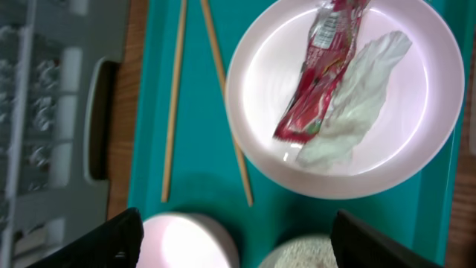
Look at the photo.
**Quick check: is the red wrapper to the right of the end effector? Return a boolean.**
True

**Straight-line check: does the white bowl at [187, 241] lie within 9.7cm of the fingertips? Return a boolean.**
False

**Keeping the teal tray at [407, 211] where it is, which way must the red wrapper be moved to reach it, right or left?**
Right.

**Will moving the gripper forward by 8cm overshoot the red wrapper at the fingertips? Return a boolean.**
False

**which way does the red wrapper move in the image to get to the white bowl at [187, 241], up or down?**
Down.

